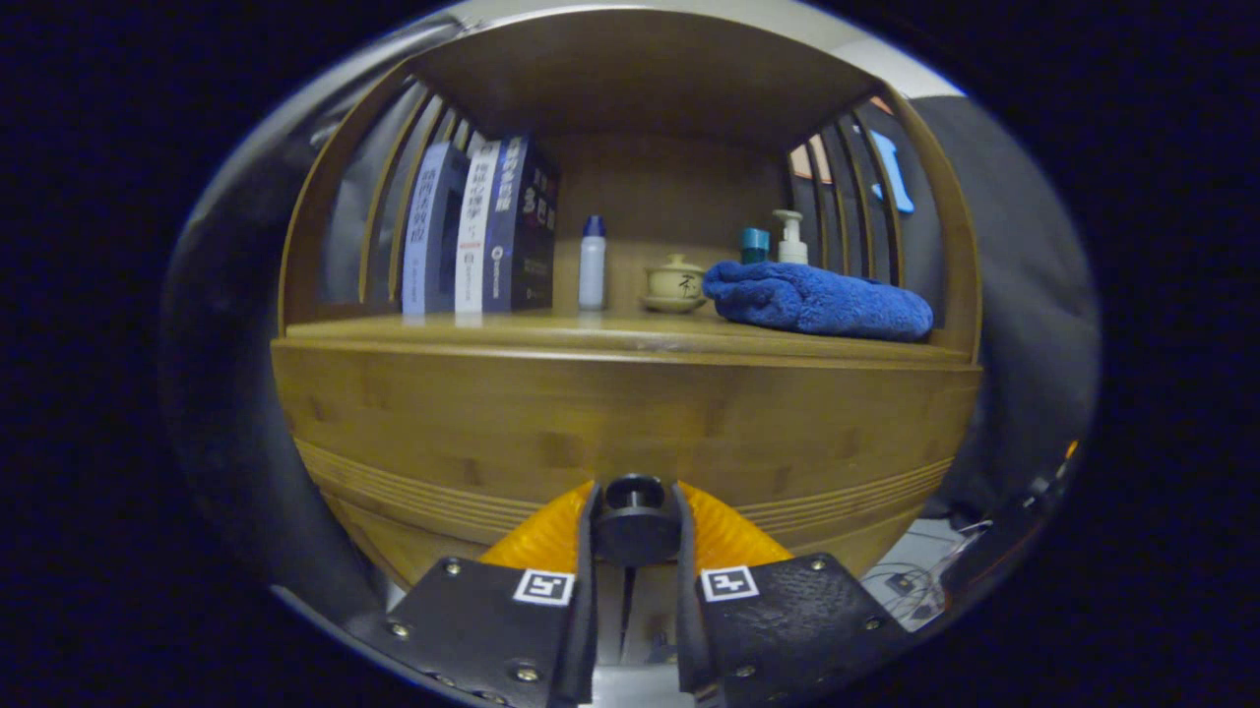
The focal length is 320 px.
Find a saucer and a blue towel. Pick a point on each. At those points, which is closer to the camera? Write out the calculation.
Saucer: pixel (658, 303), depth: about 37.6 cm
Blue towel: pixel (781, 296), depth: about 19.7 cm
Compare the depths: 19.7 < 37.6
Answer: blue towel
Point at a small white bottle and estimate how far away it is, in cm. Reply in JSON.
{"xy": [593, 234], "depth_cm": 36.0}
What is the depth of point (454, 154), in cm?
25.2
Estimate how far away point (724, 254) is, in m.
0.474
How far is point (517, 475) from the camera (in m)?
0.142
